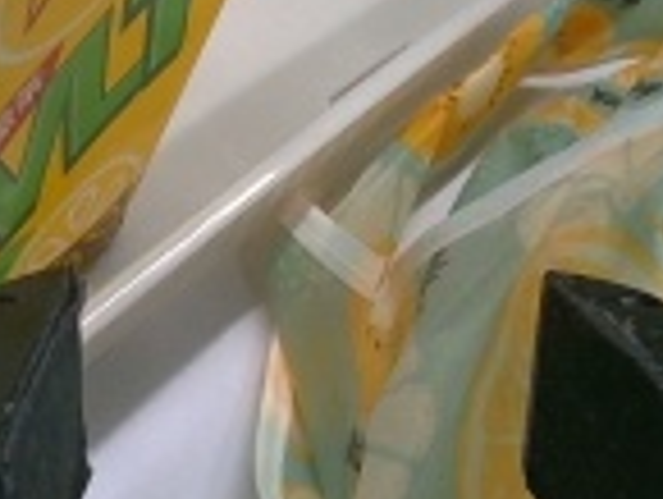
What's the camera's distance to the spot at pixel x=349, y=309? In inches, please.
Maybe 7 inches.
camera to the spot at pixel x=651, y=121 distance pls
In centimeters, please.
That's 16 centimeters.
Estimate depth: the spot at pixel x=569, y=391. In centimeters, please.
About 10 centimeters.
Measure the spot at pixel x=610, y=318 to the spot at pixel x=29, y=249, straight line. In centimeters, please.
My estimate is 9 centimeters.
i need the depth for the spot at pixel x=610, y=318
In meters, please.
The spot at pixel x=610, y=318 sits about 0.09 meters away.
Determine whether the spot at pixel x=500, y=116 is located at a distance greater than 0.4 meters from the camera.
no
